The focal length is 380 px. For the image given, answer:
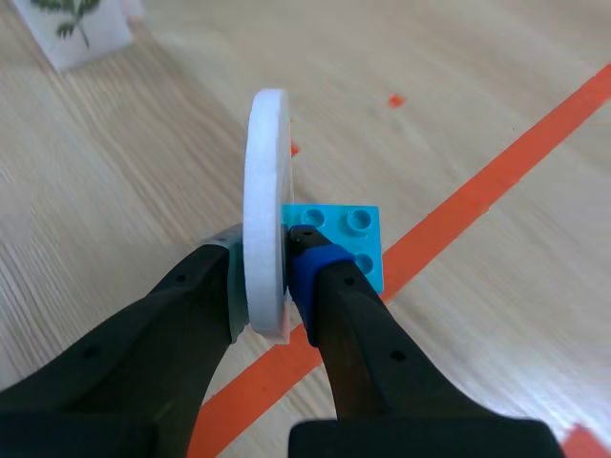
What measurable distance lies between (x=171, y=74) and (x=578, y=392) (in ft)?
0.975

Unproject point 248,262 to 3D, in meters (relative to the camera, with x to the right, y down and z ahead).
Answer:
(-0.015, 0.008, 0.089)

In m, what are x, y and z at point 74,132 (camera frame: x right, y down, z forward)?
(-0.147, -0.059, 0.229)

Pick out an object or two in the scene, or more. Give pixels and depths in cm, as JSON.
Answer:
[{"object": "white plaque", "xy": [266, 190], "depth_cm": 9.0}, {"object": "cyan brick", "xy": [349, 239], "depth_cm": 13.4}]

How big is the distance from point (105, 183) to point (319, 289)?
17.0 centimetres

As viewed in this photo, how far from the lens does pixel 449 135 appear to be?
0.240 m

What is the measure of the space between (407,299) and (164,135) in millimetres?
172

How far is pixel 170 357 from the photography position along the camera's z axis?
7.8 centimetres

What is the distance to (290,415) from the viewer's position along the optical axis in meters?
0.159

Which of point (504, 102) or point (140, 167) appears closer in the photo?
point (140, 167)

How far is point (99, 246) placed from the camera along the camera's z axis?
19.4 centimetres

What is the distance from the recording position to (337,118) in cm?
24.2

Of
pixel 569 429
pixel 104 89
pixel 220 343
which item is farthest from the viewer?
pixel 104 89

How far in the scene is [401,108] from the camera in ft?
0.818

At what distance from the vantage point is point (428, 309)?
0.184m

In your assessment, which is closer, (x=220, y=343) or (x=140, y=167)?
(x=220, y=343)

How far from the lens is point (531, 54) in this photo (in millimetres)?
282

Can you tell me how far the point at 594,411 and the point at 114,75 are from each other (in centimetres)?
33.4
